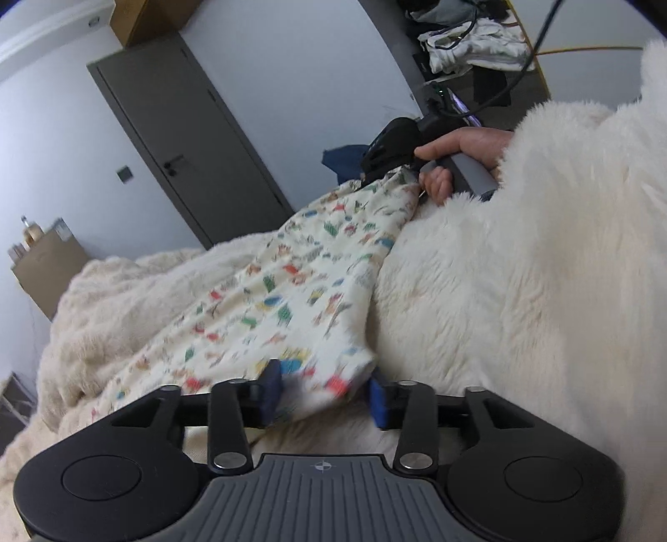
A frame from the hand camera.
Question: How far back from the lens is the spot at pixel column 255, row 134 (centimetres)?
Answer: The depth is 205.3 centimetres.

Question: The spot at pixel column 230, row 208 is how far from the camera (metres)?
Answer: I'd estimate 2.058 metres.

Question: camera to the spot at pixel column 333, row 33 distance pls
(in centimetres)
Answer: It's 124.9 centimetres away.

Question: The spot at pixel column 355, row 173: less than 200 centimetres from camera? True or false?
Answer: True

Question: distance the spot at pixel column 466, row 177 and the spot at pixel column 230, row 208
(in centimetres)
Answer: Roughly 204.7 centimetres.

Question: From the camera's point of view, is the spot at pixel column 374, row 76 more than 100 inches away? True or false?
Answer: False

